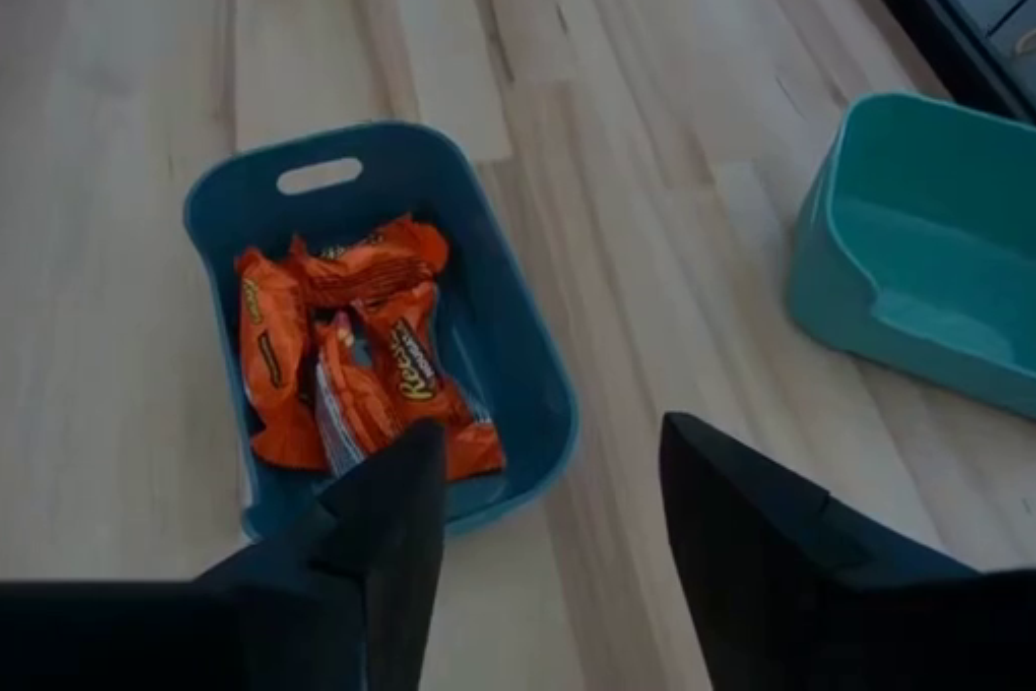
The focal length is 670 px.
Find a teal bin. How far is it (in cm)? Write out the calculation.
Position in the image: (953, 283)
Opposite edges: (941, 382), (1014, 122)
Apparent size = sqrt((1014 - 941)^2 + (382 - 122)^2) = 270 px
Real size: about 11.3 cm
Distance = focal length * real size / apparent size = 670 * 11.3 / 270 = 28.0 cm
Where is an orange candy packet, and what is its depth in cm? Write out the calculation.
Position in the image: (273, 311)
Opposite edges: (261, 253), (292, 468)
Apparent size = sqrt((292 - 261)^2 + (468 - 253)^2) = 217 px
Real size: about 7.6 cm
Distance = focal length * real size / apparent size = 670 * 7.6 / 217 = 23.5 cm
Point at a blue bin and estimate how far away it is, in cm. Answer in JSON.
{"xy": [417, 179], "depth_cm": 27.1}
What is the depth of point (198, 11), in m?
0.37
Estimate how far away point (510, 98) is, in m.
0.35
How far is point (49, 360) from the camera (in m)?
0.27
